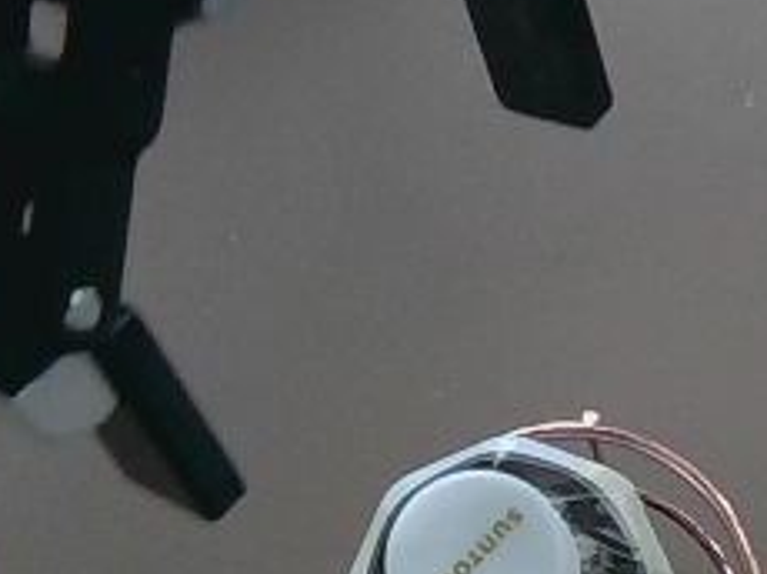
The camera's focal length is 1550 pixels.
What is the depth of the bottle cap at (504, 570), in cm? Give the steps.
Real size: about 3.5 cm
Opposite edges: (385, 570), (578, 570)
Size in the image = 578 - 385 = 193 px
Distance = focal length * real size / size in the image = 1550 * 3.5 / 193 = 28.1 cm
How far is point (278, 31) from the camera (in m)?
0.536
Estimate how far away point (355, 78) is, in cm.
53.1
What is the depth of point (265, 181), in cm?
51.7
